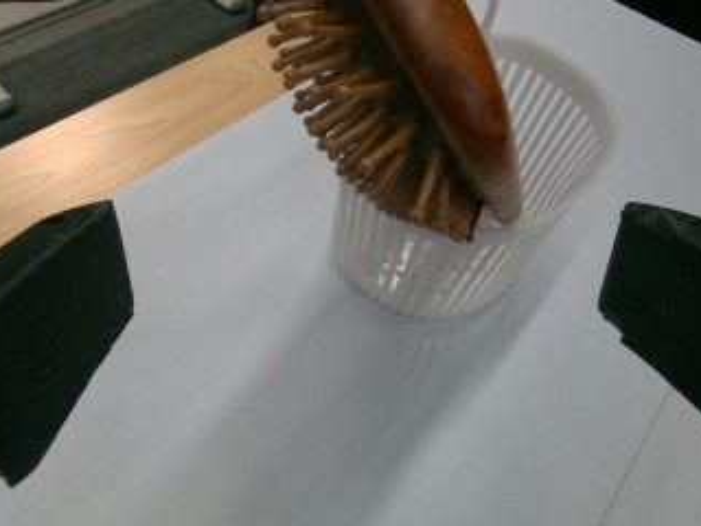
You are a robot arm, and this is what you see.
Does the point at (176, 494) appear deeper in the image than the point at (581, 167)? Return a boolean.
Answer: False
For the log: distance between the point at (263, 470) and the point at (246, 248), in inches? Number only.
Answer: 4.6
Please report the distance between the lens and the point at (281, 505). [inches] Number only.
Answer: 7.9
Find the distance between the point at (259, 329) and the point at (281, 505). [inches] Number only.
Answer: 3.2
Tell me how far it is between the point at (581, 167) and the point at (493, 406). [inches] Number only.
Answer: 4.8
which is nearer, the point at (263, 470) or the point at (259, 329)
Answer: point at (263, 470)
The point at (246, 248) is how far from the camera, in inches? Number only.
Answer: 10.5
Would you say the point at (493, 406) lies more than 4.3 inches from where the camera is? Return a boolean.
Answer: True
